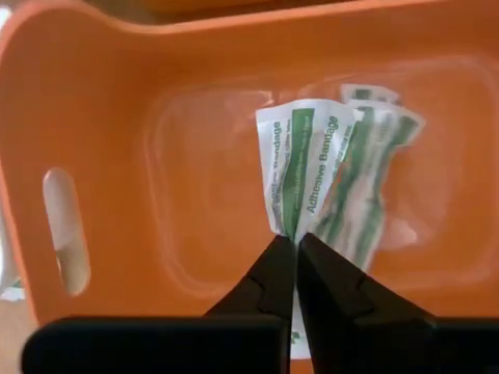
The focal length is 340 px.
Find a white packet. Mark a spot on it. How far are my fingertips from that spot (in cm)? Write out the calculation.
Where the fingertips would meet: pixel (291, 246), depth ≈ 10.9 cm
White packet: pixel (353, 91), depth ≈ 15.3 cm
Ahead = object depth − fingertip depth = 15.3 − 10.9 = 4.4 cm
Right of the fingertips ≈ 3.3 cm
Down from the fingertips ≈ -6.3 cm
Total distance = √(ahead² + right² + down²) = √(4.4² + 3.3² + (-6.3)²) = 8.4 cm
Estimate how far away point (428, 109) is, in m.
0.16
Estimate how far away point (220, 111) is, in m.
0.17
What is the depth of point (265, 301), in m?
0.06
